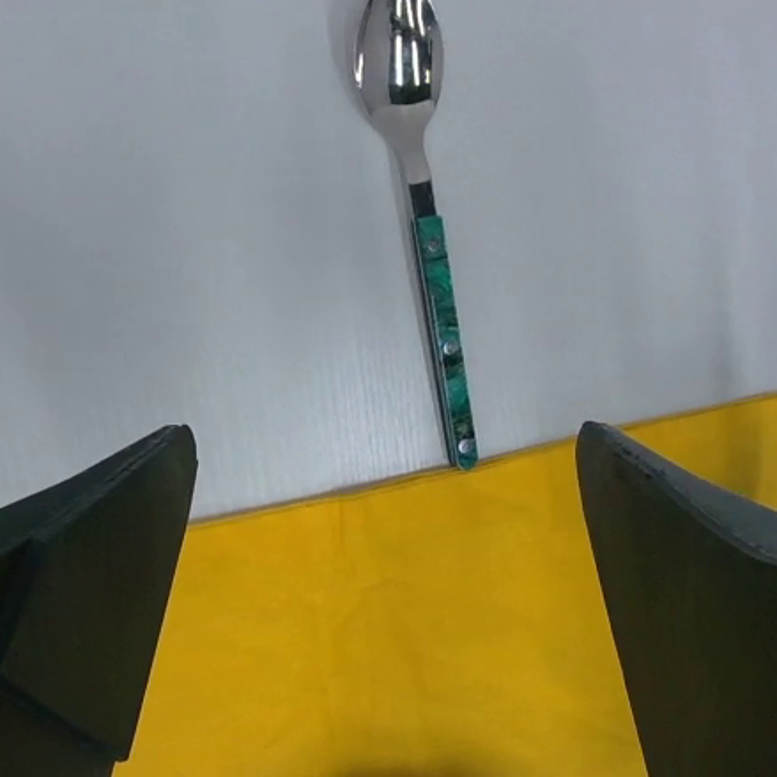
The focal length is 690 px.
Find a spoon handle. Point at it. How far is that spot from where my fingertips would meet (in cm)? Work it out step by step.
Where the fingertips would meet: pixel (383, 442), depth: about 14.9 cm
Spoon handle: pixel (446, 351), depth: about 30.6 cm
Forward = object depth - fingertip depth = 30.6 - 14.9 = 15.7 cm
Right of the fingertips: about 2.9 cm
Down from the fingertips: about -2.0 cm
Total distance = sqrt(forward^2 + right^2 + down^2) = sqrt(15.7^2 + 2.9^2 + (-2.0)^2) = 16.1 cm
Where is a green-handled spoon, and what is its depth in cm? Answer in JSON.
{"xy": [399, 55], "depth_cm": 28.5}
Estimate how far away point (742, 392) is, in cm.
37.3
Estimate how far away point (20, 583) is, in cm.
8.0
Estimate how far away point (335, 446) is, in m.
0.299
